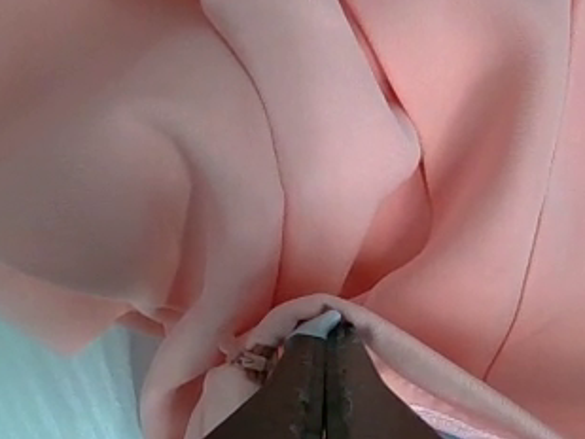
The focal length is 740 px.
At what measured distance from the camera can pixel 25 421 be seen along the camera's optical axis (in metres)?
0.199

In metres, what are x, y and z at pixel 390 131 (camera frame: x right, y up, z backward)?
(0.022, 0.019, -0.161)

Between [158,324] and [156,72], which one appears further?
[158,324]

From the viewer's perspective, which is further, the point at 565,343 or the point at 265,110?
the point at 565,343

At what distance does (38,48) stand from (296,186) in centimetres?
6.2

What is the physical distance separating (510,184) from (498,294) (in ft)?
0.098

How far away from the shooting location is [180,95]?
146 millimetres

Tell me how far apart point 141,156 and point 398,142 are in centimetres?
5.6

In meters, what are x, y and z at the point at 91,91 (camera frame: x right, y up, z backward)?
(-0.039, 0.025, -0.149)

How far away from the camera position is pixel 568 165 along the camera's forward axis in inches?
7.42

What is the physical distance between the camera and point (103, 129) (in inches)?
5.69

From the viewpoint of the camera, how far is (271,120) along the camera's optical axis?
149mm

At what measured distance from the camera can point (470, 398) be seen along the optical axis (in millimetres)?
158

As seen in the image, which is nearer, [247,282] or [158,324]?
[247,282]

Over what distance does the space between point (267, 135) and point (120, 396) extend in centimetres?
9.3

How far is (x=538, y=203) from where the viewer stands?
0.567 ft

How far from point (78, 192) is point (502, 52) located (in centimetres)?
9.5

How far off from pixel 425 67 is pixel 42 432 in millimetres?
138

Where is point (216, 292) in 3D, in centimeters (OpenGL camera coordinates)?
(-1.6, -1.5, -15.7)

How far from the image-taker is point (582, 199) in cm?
19.0

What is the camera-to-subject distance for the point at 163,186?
0.491ft
